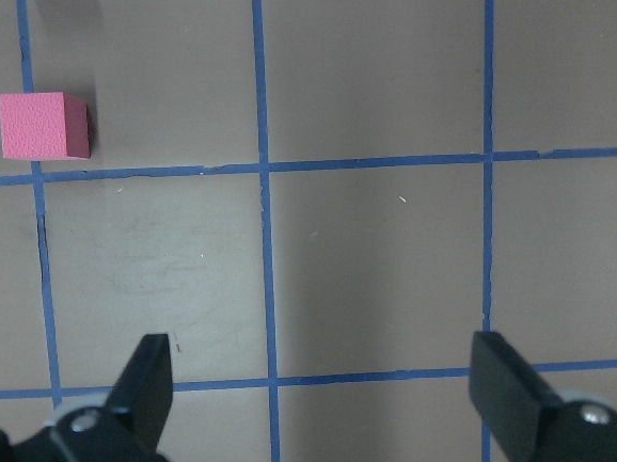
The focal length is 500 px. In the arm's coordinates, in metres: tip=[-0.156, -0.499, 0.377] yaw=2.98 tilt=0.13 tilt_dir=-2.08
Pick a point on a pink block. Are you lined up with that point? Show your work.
Pink block: pixel (44, 125)
Where the gripper would land: (288, 225)
Gap right in the picture ≈ -0.227 m
Gap up in the picture ≈ 0.104 m
Picture right, in the arm's axes = (cos(yaw), sin(yaw)) = (cos(2.98), sin(2.98)) = (-0.987, 0.161)
Picture up, in the arm's axes = (-sin(yaw), cos(yaw)) = (-0.161, -0.987)
Move = gap right × picture right + gap up × picture up = -0.227 × (-0.987, 0.161) + 0.104 × (-0.161, -0.987) = (0.207, -0.139) m
New position = tip + move = (-0.156, -0.499) + (0.207, -0.139) = (0.051, -0.638) m
Length of the move = √(0.207² + (-0.139)²) = 0.249 m
Lined up (within 0.02 m)? 0.249 ≥ 0.02, so no
